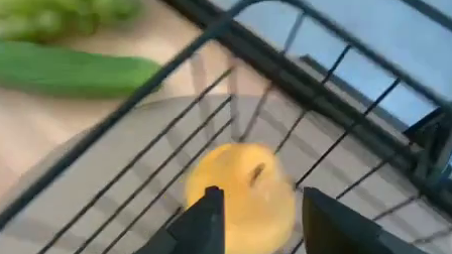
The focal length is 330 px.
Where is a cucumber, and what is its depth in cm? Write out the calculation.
Position in the image: (54, 72)
Opposite edges: (46, 93), (53, 47)
Size in the image = sqrt((53 - 46)**2 + (93 - 47)**2) = 47 px
True size ~ 3.8 cm
Depth = focal length * true size / size in the image = 330 * 3.8 / 47 = 26.7 cm
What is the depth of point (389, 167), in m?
0.27
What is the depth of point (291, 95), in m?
0.29
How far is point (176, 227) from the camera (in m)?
0.08
